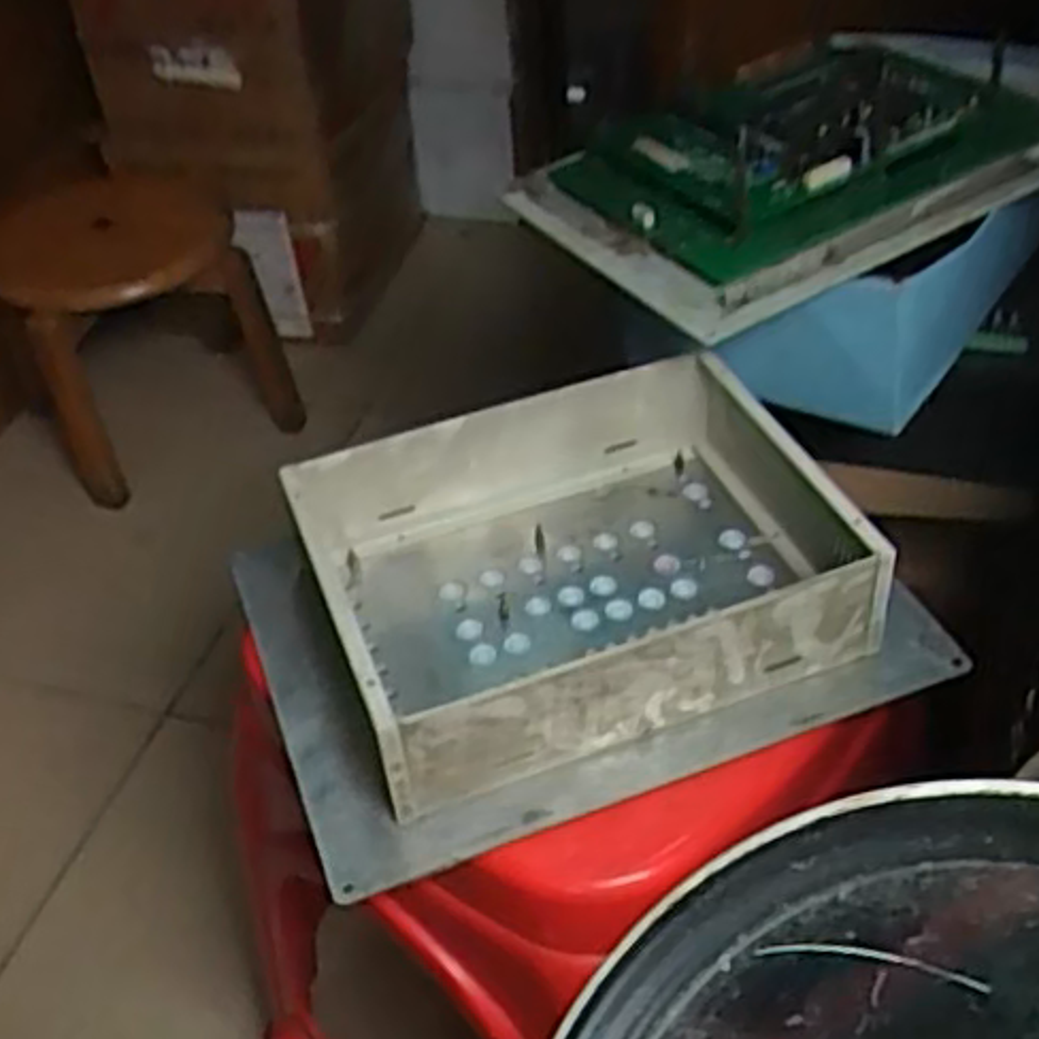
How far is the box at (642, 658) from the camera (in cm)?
59.1
